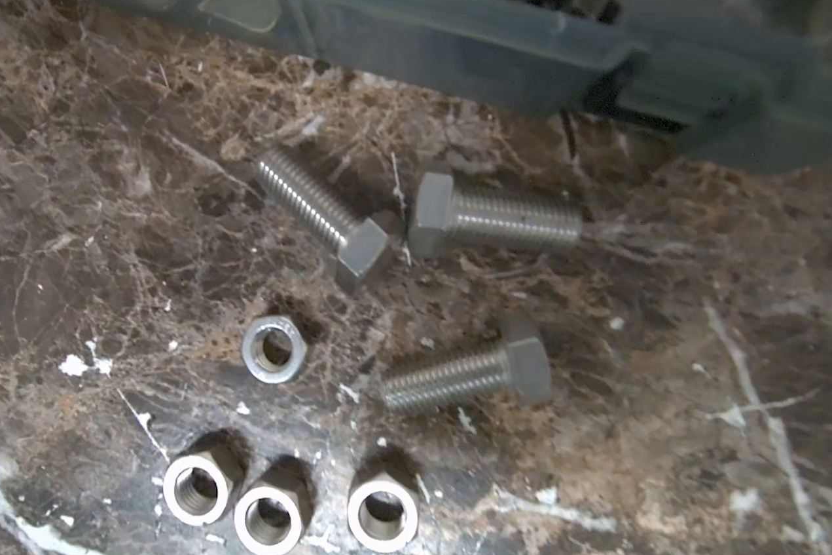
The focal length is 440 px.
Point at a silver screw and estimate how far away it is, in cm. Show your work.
Location: (460, 214)
Opposite edges: (414, 209), (568, 248)
Apparent size = √((568 − 414)² + (248 − 209)²) = 159 px
Real size ≈ 4.9 cm
Distance = focal length × real size ÷ apparent size = 440 × 4.9 ÷ 159 = 13.6 cm
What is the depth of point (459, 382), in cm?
13.6
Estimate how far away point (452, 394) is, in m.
0.14
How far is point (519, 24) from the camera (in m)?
0.09
